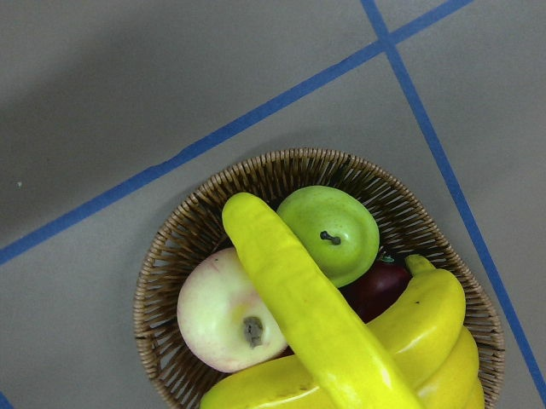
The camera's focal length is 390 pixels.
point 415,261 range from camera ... 27.0 cm
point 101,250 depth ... 27.9 cm
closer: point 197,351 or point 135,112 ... Point 197,351
